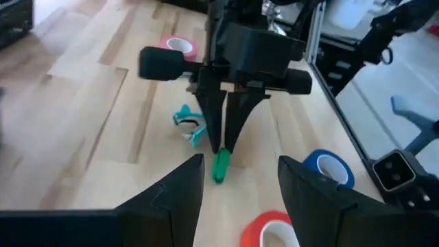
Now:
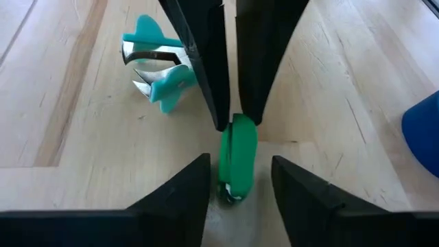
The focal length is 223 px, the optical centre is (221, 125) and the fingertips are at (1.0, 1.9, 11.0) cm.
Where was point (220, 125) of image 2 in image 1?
[215, 151]
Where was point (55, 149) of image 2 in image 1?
[136, 156]
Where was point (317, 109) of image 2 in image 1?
[257, 153]
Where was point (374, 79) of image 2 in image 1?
[291, 141]
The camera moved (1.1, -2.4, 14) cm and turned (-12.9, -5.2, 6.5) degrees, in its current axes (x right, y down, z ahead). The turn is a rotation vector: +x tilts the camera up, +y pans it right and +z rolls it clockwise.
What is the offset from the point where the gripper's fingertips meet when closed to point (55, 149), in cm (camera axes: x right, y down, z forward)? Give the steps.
In image 1: (136, 156)
Lens distortion: small
Corrected for the turn = (136, 156) rotated by (12.9, 5.2, -6.5) degrees = (160, 113)
Shift in x = 160 − 55 = 105 px
Pixels from centre = 160 − 221 = -61 px
Depth = (focal length × move right − pixels from centre × move ahead) / shift = (223 × 1.1 − (-61) × 14) / 105 = (245.3 − (-854)) / 105 = 1099.3 / 105 = 10.5 cm
Right of the camera = (x − centre x) × depth / focal length = (55 − 221) × 10.5 / 223 = -7.8 cm
Down from the camera = (y − centre y) × depth / focal length = (149 − 125) × 10.5 / 223 = 1.1 cm
From the fingertips = (right, down, depth) − fingertips = (-7.8, 1.1, 10.5) − (1.0, 1.9, 11.0) = (-8.8, -0.8, -0.5) cm
Between the fingers? no
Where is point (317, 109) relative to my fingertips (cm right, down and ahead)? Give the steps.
In image 1: (257, 153)
Lens distortion: small
Corrected for the turn = (257, 153) rotated by (12.9, 5.2, -6.5) degrees = (278, 97)
Shift in x = 278 − 317 = -39 px
Pixels from centre = 278 − 221 = 57 px
Depth = (focal length × move right − pixels from centre × move ahead) / shift = (223 × 1.1 − 57 × 14) / (-39) = (245.3 − 798) / (-39) = -552.7 / (-39) = 14.2 cm
Right of the camera = (x − centre x) × depth / focal length = (317 − 221) × 14.2 / 223 = 6.1 cm
Down from the camera = (y − centre y) × depth / focal length = (109 − 125) × 14.2 / 223 = -1.0 cm
From the fingertips = (right, down, depth) − fingertips = (6.1, -1.0, 14.2) − (1.0, 1.9, 11.0) = (5.1, -2.9, 3.2) cm
Between the fingers? no
